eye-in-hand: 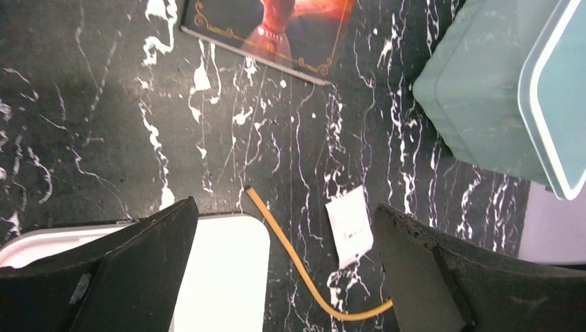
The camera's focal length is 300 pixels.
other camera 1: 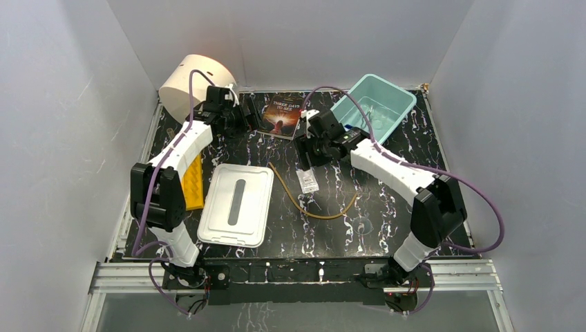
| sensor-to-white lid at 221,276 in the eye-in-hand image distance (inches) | 11 |
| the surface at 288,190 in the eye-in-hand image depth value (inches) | 13 |
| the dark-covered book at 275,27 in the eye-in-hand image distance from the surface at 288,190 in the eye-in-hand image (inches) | 6 |
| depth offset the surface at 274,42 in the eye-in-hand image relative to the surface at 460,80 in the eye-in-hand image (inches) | -2 |
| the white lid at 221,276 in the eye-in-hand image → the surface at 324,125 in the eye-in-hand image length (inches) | 7 |
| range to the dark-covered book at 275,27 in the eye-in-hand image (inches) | 11 |
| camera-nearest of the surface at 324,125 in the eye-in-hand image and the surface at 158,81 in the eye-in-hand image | surface at 158,81 in the eye-in-hand image |
